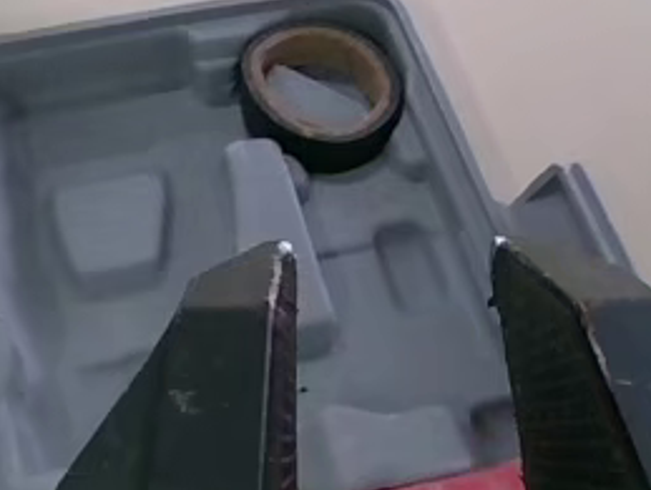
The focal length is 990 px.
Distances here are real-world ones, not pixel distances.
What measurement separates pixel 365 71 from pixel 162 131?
55mm

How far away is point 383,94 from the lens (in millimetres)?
251

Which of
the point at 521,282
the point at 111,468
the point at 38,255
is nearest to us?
the point at 111,468

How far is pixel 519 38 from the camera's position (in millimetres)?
280

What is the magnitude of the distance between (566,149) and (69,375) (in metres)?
0.14

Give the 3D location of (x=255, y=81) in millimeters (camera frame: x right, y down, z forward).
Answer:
(-18, -42, 248)

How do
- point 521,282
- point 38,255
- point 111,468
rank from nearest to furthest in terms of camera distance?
point 111,468 → point 521,282 → point 38,255

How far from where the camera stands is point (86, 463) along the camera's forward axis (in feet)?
0.22

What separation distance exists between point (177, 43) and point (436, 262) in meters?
0.09

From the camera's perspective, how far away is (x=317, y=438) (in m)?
0.20

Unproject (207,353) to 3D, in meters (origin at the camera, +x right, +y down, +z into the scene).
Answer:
(-0.009, 0.008, 0.075)

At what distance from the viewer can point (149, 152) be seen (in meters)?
0.25

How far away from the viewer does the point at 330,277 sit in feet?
0.75

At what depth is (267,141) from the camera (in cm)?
24.0

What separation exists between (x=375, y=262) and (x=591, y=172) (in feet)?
0.21

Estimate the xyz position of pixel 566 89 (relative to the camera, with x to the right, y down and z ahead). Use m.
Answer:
(0.066, -0.043, 0.270)

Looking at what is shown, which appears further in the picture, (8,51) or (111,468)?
(8,51)

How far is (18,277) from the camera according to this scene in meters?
0.23

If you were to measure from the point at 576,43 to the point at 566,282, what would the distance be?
0.700ft

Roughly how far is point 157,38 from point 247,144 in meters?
0.04

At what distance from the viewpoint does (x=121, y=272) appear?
229mm
